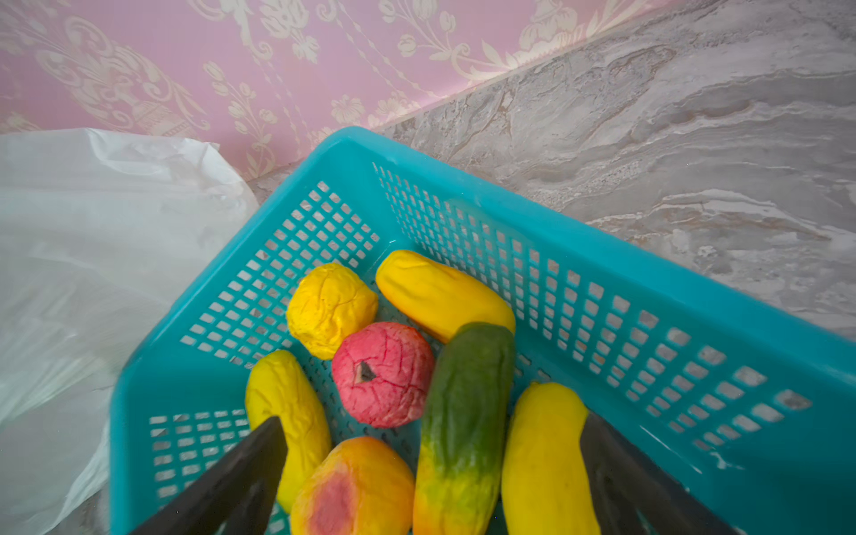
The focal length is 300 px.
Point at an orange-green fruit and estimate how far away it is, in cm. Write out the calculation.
Position in the image: (438, 296)
Endpoints: (425, 329), (465, 273)
Apparent span = sqrt((465 - 425)**2 + (329 - 273)**2) = 69 px
Real span ~ 4.8 cm
Depth = focal length * real span / apparent span = 300 * 4.8 / 69 = 20.9 cm
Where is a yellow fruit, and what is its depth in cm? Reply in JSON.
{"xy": [334, 303], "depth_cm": 24.3}
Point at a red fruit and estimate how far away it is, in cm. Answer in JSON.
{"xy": [384, 359], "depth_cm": 20.2}
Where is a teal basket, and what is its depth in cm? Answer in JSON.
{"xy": [720, 383], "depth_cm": 12.0}
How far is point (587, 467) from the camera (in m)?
0.091
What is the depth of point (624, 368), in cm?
15.8
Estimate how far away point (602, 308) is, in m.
0.141
